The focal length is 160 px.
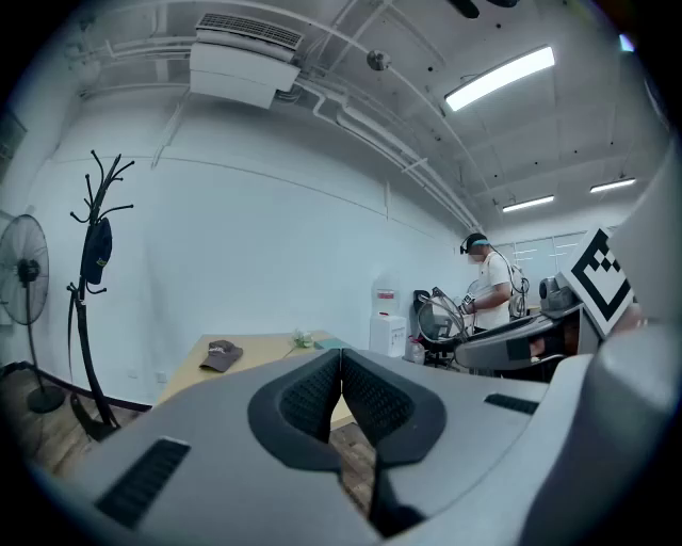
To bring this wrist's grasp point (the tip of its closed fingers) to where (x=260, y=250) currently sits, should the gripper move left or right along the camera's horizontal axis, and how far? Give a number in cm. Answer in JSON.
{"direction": "left", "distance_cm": 75.6}

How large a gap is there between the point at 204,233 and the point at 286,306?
0.990m

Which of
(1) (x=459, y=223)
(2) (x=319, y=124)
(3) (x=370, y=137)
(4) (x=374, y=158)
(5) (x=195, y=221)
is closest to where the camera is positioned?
(5) (x=195, y=221)

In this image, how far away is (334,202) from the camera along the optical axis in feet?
6.244

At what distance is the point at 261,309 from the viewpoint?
133.5cm

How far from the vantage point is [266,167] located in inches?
57.50

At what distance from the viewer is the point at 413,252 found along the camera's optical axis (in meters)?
2.797

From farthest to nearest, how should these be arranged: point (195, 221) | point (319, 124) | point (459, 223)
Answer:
point (459, 223), point (319, 124), point (195, 221)

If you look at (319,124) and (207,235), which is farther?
(319,124)

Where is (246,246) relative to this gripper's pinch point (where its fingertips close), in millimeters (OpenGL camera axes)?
(-860, 265, -1203)

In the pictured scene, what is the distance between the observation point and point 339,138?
2097 mm

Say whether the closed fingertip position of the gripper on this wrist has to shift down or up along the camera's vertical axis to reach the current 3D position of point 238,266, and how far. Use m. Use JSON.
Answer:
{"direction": "up", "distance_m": 0.092}

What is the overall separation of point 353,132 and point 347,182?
66.1 cm

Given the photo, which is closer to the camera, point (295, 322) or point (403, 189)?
point (295, 322)

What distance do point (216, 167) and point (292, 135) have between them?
3.436ft

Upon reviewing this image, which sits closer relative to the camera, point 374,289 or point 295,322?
point 295,322

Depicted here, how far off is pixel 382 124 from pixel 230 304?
3.820m

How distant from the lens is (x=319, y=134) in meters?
1.889

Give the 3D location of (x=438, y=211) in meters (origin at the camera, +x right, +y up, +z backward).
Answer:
(2.574, 1.573, -3.789)

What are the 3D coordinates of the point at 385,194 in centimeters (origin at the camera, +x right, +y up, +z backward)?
(72.5, 127.6, -251.0)

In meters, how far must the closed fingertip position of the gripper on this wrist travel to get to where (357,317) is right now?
1.902

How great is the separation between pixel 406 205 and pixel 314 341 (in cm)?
287.2

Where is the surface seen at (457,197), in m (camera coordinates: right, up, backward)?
(2.492, 1.570, -2.864)

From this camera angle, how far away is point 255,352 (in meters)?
0.880

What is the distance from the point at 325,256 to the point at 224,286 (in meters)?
1.037

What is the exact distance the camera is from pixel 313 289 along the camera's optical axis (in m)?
1.646

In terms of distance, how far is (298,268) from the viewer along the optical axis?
157.6 cm
